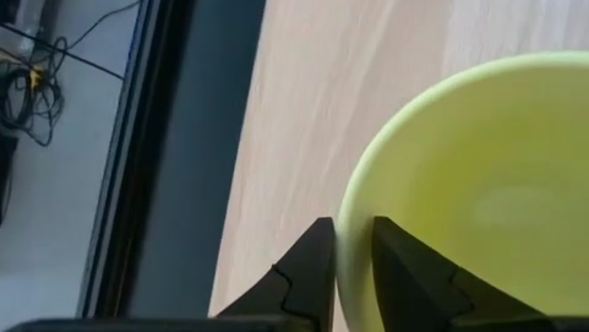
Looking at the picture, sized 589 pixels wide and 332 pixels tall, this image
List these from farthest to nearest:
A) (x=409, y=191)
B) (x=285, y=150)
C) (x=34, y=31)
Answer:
(x=34, y=31)
(x=285, y=150)
(x=409, y=191)

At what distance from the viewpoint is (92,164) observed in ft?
5.420

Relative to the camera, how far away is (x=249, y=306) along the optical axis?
0.061m

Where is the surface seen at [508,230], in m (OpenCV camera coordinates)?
(0.073, 0.022, 0.130)

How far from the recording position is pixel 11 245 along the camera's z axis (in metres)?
1.843

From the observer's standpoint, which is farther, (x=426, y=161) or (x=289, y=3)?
(x=289, y=3)

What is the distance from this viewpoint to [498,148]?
0.392 ft

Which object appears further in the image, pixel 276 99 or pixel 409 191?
pixel 276 99

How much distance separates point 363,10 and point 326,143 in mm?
71

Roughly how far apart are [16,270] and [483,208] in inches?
85.06

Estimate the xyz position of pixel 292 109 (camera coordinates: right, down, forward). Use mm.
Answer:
(-1, -30, 214)

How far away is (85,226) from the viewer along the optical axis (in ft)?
5.330

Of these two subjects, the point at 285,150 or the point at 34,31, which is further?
the point at 34,31

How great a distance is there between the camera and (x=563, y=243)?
12.4cm

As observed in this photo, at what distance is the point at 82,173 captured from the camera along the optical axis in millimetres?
1674

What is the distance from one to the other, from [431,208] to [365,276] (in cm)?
4.2

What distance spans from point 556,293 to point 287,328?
0.423ft

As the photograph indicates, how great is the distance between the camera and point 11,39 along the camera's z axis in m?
1.816

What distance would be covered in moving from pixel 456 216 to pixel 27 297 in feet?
6.821

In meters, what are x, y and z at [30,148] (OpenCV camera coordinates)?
(-1.204, -0.078, 1.869)

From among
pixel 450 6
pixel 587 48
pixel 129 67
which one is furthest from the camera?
pixel 129 67

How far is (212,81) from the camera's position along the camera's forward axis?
1.008ft

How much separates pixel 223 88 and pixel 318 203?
0.142 meters
